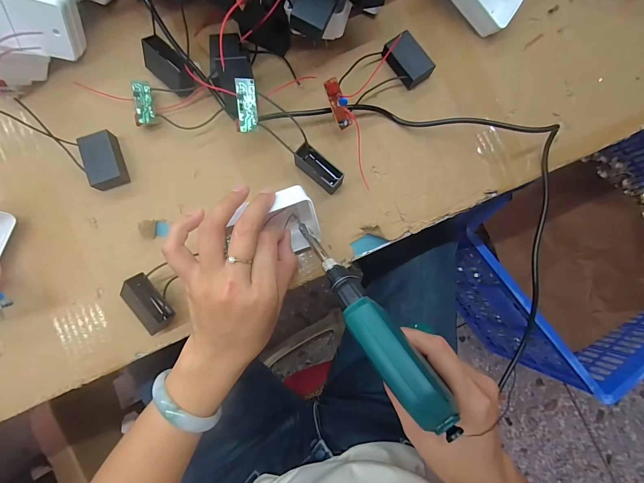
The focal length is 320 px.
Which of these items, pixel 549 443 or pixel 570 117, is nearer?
pixel 570 117

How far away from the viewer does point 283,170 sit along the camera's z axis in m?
0.321

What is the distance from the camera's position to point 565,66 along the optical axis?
0.347 metres

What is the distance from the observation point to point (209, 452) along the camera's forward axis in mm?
425

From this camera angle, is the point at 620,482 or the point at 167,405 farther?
the point at 620,482

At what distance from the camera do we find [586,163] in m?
0.912

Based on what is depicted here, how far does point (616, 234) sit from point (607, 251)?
48 mm

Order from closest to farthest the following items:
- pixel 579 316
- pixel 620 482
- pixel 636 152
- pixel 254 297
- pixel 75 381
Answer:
pixel 254 297 → pixel 75 381 → pixel 579 316 → pixel 636 152 → pixel 620 482

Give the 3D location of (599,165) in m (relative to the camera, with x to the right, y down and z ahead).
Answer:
(0.781, -0.215, 0.912)

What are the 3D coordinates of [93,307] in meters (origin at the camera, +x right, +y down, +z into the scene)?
(-0.210, 0.060, 0.296)

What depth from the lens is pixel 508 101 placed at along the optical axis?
13.28 inches

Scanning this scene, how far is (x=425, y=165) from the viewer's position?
330 millimetres

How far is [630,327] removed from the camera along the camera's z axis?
0.762 meters

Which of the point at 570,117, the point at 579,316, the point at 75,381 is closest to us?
the point at 75,381

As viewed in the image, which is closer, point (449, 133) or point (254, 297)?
point (254, 297)

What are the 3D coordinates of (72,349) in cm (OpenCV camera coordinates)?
(-22.4, 9.7, 29.1)

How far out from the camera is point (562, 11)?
1.150 feet

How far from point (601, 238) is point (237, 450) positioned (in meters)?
0.969

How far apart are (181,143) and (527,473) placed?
1314 mm

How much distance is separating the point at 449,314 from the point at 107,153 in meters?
0.462

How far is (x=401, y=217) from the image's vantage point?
32.0 cm

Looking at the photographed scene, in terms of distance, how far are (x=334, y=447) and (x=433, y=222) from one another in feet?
0.876

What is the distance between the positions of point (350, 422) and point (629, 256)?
876 mm
